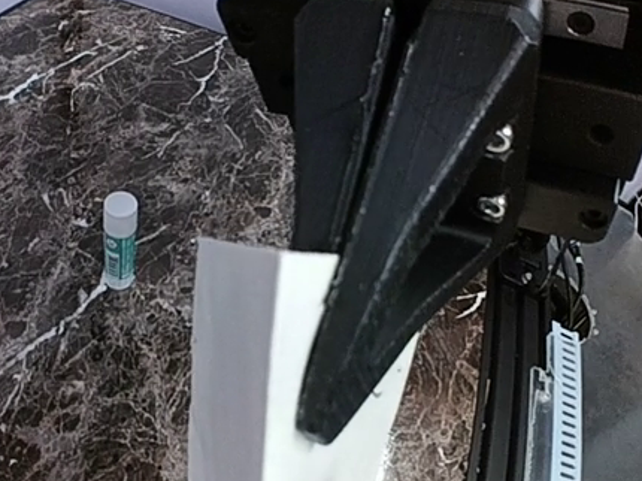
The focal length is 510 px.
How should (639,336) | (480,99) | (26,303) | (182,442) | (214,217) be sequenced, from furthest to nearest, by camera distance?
(639,336) > (214,217) > (26,303) > (182,442) > (480,99)

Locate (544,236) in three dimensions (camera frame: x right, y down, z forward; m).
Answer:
(0.261, -0.006, 0.562)

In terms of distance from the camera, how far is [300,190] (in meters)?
0.09

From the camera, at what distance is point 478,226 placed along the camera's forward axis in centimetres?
11.3

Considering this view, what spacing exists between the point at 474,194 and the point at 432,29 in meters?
0.04

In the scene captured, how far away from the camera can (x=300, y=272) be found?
0.07m

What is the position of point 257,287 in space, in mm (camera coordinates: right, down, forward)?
(-9, 7, 75)

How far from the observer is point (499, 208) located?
0.351ft

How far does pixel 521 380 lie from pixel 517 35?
1.434ft

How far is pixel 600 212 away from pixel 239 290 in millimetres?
91

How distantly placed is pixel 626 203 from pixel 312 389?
2.786ft

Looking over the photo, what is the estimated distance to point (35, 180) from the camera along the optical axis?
0.42 metres

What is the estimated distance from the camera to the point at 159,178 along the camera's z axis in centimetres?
46.9

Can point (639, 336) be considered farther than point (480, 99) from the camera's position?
Yes

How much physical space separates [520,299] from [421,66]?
49.0 centimetres

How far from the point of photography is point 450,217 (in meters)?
0.12

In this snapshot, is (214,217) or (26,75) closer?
(214,217)

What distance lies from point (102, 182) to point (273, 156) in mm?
183

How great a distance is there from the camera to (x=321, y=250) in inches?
3.15

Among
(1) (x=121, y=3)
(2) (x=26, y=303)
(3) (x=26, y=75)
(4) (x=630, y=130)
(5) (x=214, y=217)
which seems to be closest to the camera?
(4) (x=630, y=130)

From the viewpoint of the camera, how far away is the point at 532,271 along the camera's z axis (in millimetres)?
541

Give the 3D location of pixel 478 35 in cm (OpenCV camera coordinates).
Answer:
(2.7, -3.5, 8.1)

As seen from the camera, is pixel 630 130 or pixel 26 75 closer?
pixel 630 130
